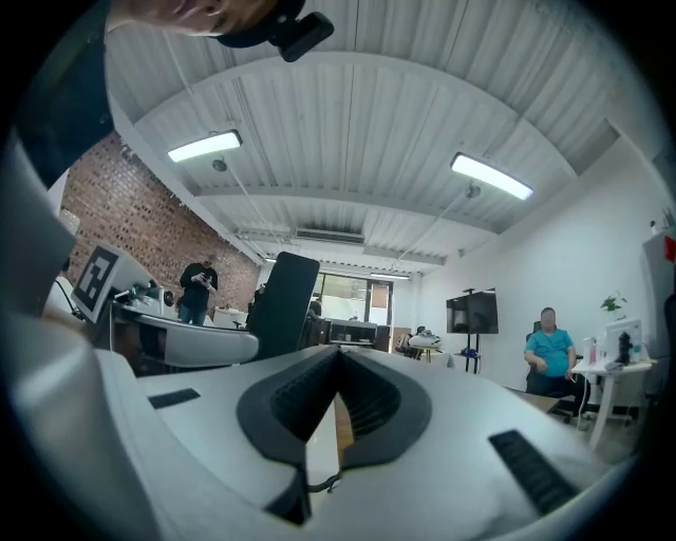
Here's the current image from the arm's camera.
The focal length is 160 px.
The estimated depth of the spot at pixel (465, 347) from the camera is 2.57 m.
The spot at pixel (391, 232) lies at a distance from the spot at pixel (311, 155) of about 2.16 m.
The spot at pixel (313, 225) lies at roughly 3.33 m from the camera.
The depth of the spot at pixel (406, 236) is 3.26 m.
